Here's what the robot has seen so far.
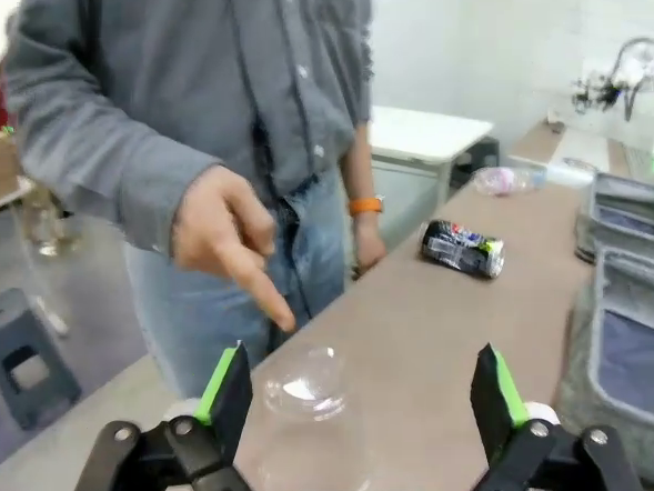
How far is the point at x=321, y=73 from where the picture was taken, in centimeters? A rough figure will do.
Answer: The range from the camera to the point at x=321, y=73 is 46 cm.
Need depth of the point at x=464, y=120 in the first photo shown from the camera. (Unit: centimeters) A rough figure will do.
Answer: The range from the camera to the point at x=464, y=120 in the first photo shown is 144 cm.
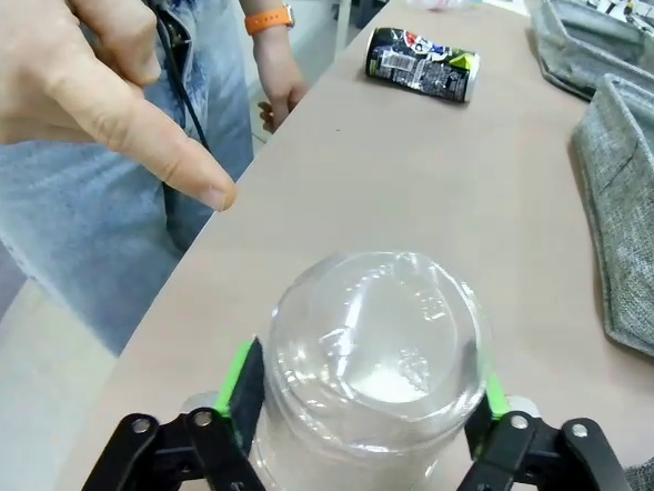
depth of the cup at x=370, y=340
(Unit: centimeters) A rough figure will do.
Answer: Relative to the camera, the cup at x=370, y=340 sits at a depth of 12 cm.
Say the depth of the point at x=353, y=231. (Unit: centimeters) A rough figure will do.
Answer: In camera coordinates, the point at x=353, y=231 has a depth of 26 cm.
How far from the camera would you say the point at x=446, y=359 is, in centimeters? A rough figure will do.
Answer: The camera sees the point at x=446, y=359 at a depth of 11 cm.
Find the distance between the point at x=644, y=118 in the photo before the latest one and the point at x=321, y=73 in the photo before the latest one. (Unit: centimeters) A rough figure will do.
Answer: The direct distance between the point at x=644, y=118 in the photo before the latest one and the point at x=321, y=73 in the photo before the latest one works out to 292 cm.
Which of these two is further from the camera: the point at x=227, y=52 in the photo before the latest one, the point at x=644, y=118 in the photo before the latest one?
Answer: When the point at x=227, y=52 in the photo before the latest one and the point at x=644, y=118 in the photo before the latest one are compared by camera distance, the farther is the point at x=644, y=118 in the photo before the latest one.
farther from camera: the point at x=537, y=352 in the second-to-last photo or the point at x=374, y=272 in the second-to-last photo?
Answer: Of the point at x=537, y=352 in the second-to-last photo and the point at x=374, y=272 in the second-to-last photo, the camera is farther from the point at x=374, y=272 in the second-to-last photo.
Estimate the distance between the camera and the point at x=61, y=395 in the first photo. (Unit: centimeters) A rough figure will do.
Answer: The camera sees the point at x=61, y=395 in the first photo at a depth of 121 cm.
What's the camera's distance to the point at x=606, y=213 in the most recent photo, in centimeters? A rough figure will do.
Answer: The point at x=606, y=213 in the most recent photo sits 25 cm from the camera.
